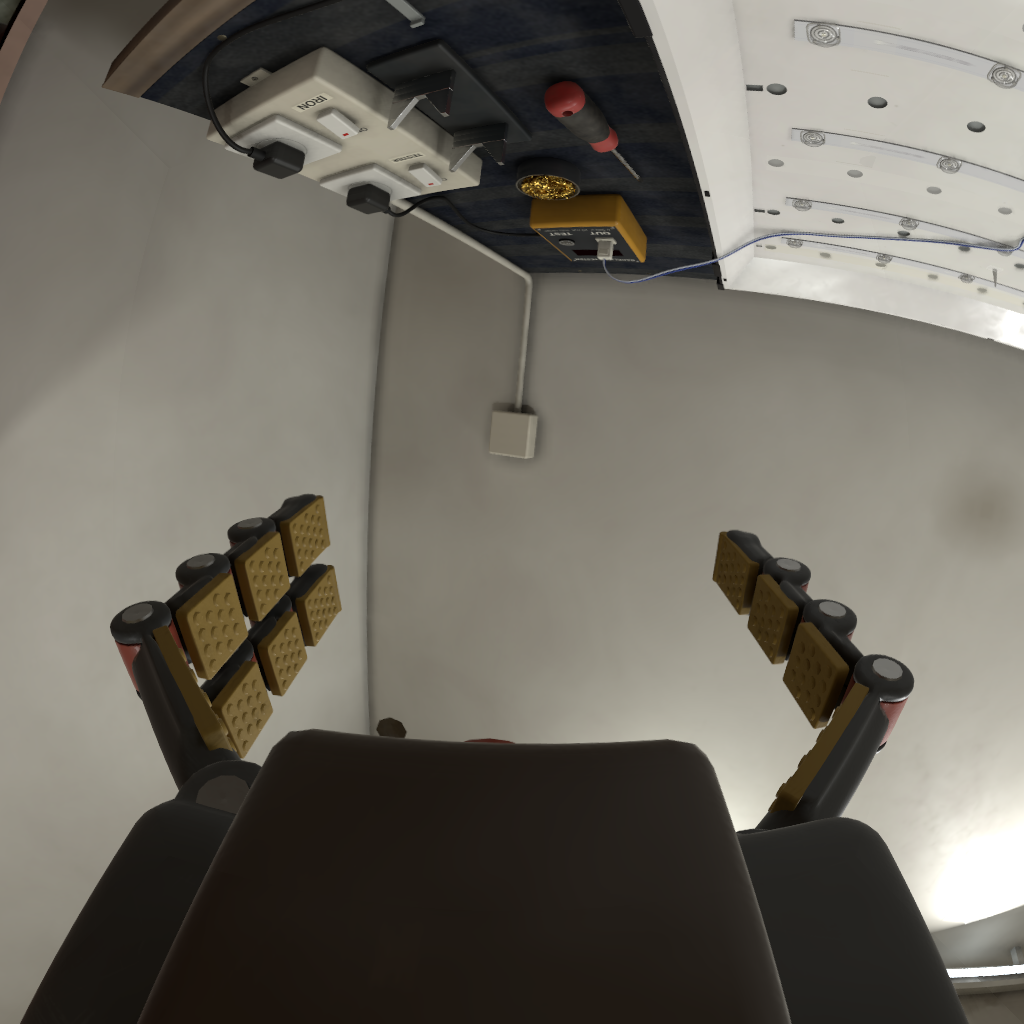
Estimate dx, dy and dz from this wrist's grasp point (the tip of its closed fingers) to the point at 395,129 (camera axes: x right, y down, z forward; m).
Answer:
(-0.106, -0.349, 0.181)

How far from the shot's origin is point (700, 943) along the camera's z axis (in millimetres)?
17

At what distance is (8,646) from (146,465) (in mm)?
396

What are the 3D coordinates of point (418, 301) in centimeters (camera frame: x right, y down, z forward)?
(-22.3, -50.2, 112.8)

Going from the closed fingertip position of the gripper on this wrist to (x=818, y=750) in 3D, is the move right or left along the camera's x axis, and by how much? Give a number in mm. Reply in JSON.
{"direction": "right", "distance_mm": 49}

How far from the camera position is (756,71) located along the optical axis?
7.78 inches

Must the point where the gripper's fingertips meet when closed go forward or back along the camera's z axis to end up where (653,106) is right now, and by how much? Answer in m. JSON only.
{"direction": "forward", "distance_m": 0.155}

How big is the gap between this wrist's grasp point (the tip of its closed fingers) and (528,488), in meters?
0.91

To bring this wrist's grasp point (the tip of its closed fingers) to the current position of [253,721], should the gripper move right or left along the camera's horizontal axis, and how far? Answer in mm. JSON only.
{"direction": "left", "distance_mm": 71}

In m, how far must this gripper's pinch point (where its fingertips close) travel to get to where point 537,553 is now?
0.93

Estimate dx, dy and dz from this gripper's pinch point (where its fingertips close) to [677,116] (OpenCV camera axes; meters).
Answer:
(0.099, -0.260, 0.068)

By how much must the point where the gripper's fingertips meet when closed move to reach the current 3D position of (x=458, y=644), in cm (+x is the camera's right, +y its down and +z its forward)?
(-13.6, 31.3, 105.6)

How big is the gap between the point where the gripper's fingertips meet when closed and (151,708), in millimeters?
122

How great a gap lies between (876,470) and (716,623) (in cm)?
43.2

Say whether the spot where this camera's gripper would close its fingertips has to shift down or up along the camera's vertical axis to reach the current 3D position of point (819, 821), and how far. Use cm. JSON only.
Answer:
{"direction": "down", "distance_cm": 2.1}

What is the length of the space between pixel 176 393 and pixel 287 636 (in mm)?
836

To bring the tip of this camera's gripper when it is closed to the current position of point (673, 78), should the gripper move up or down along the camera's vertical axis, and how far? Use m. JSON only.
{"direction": "up", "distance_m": 0.252}

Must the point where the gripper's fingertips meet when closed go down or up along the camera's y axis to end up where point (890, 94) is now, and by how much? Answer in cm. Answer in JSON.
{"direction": "up", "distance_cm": 26.4}

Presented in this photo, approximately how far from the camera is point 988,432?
63.8 centimetres

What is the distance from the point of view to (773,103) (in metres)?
0.23
